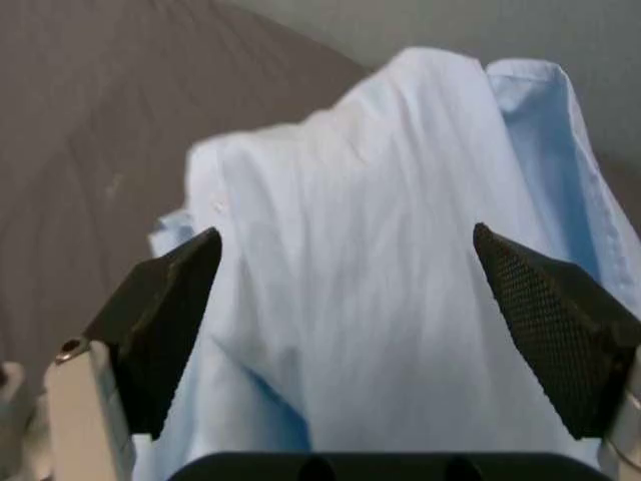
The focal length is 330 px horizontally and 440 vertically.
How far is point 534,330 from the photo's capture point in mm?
93

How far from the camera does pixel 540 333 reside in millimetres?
90

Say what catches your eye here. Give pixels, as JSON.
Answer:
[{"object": "shirt", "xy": [402, 261]}]

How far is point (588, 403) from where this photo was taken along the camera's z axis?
0.075m
